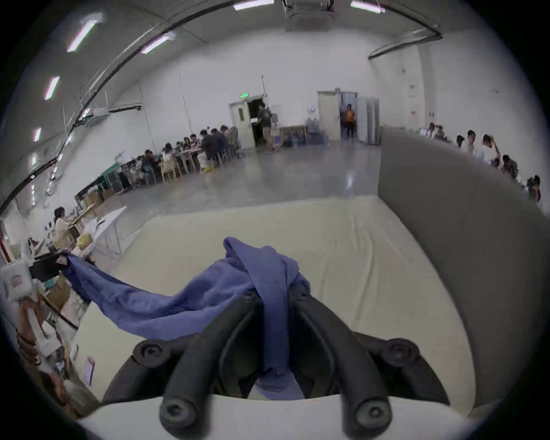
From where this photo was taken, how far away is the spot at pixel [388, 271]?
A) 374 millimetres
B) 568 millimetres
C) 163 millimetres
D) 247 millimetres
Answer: B
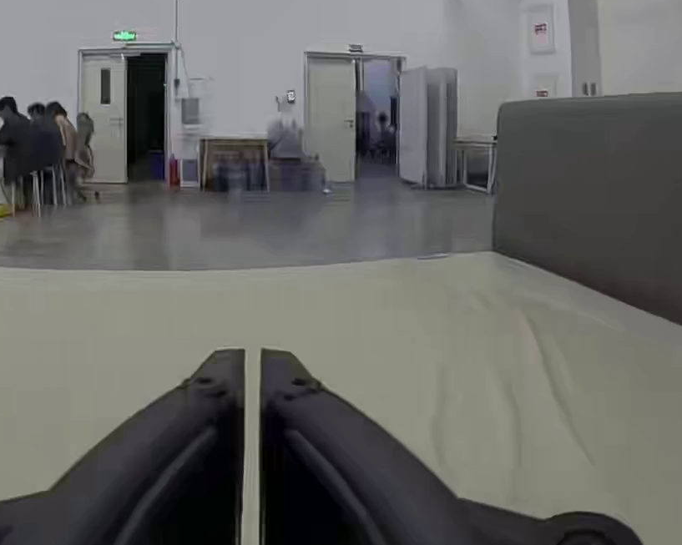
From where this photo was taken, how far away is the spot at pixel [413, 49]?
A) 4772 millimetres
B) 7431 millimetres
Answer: B
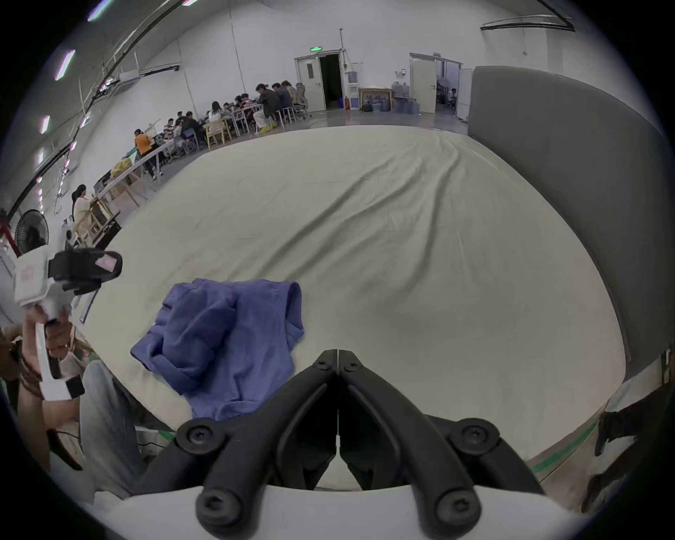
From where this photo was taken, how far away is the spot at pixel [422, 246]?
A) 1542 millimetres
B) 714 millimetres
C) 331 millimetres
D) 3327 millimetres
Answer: C
